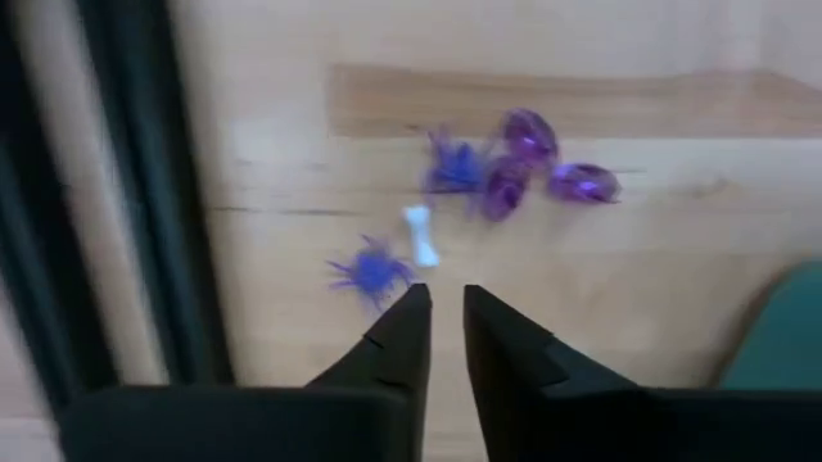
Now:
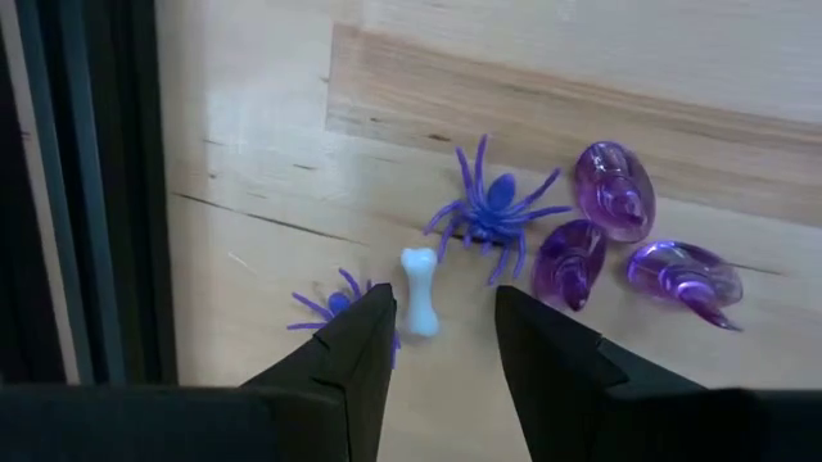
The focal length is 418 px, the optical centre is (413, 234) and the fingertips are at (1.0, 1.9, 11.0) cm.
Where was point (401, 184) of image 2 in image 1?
[392, 164]
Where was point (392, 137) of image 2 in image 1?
[380, 134]
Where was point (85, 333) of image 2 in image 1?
[169, 331]
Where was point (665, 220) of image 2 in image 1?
[567, 152]
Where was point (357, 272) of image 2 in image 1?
[371, 234]
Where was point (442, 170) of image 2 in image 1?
[420, 148]
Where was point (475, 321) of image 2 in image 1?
[462, 249]
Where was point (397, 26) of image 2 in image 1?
[369, 58]
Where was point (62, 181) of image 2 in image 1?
[142, 222]
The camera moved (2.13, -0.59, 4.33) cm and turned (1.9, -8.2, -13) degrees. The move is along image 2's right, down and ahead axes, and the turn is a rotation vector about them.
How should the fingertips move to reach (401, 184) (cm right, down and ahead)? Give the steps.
In image 1: (392, 164)
Lens distortion: small
With the camera's turn undone = (392, 164) rotated by (-1.9, 8.2, 13) degrees = (466, 182)
Parallax in x = 466 - 401 = 65 px
Pixels from centre = 466 - 413 = 53 px
Depth = (focal length * move right - pixels from centre * move ahead) / parallax = (418 * 2.13 - 53 * 4.33) / 65 = (890.34 - 229.49) / 65 = 660.85 / 65 = 10.2 cm
Right of the camera = (x - centre x) * depth / focal length = (401 - 413) * 10.2 / 418 = -0.3 cm
Down from the camera = (y - centre y) * depth / focal length = (184 - 234) * 10.2 / 418 = -1.2 cm
From the fingertips = (right, down, depth) - fingertips = (-0.3, -1.2, 10.2) - (1.0, 1.9, 11.0) = (-1.3, -3.1, -0.8) cm
Between the fingers? no
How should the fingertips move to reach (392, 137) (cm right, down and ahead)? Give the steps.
In image 1: (380, 134)
Lens distortion: small
With the camera's turn undone = (380, 134) rotated by (-1.9, 8.2, 13) degrees = (461, 150)
Parallax in x = 461 - 392 = 69 px
Pixels from centre = 461 - 413 = 48 px
Depth = (focal length * move right - pixels from centre * move ahead) / parallax = (418 * 2.13 - 48 * 4.33) / 69 = (890.34 - 207.84) / 69 = 682.5 / 69 = 9.9 cm
Right of the camera = (x - centre x) * depth / focal length = (392 - 413) * 9.9 / 418 = -0.5 cm
Down from the camera = (y - centre y) * depth / focal length = (137 - 234) * 9.9 / 418 = -2.3 cm
From the fingertips = (right, down, depth) - fingertips = (-0.5, -2.3, 9.9) - (1.0, 1.9, 11.0) = (-1.5, -4.2, -1.1) cm
Between the fingers? no
